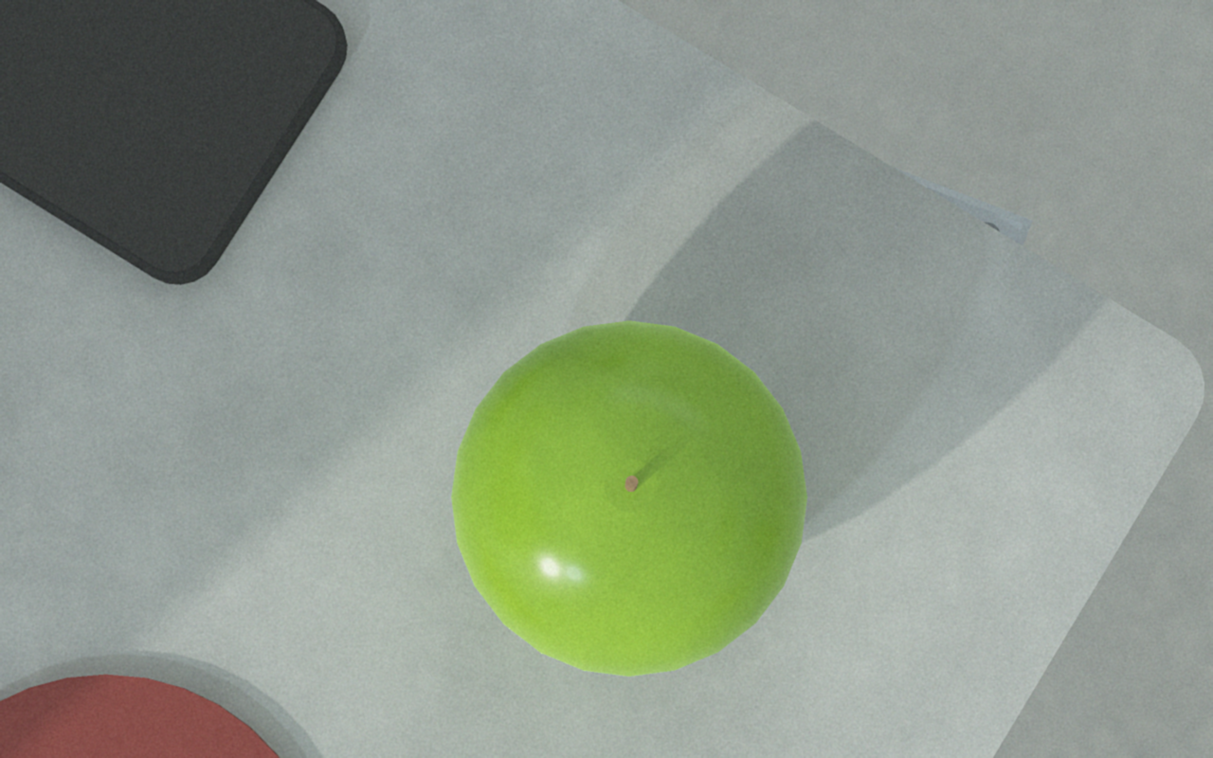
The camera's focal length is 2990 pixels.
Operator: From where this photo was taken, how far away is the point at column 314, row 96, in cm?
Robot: I'd say 68.0 cm.
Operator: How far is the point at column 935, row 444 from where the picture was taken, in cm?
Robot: Depth: 67.9 cm.
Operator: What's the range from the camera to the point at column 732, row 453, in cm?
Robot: Approximately 61.4 cm.
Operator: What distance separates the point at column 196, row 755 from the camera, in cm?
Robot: Somewhere near 66.6 cm.
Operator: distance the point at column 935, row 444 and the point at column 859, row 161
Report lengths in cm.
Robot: roughly 6.7 cm
